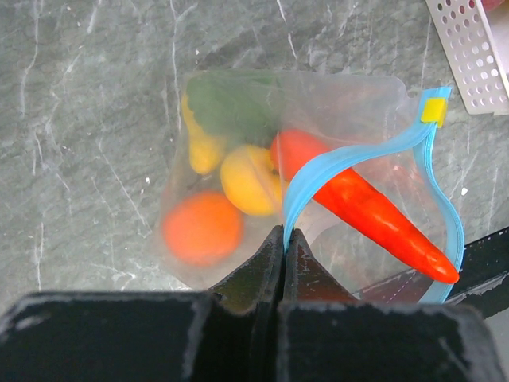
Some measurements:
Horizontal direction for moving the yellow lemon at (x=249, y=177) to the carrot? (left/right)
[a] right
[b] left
a

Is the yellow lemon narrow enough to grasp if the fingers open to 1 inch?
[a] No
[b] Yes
a

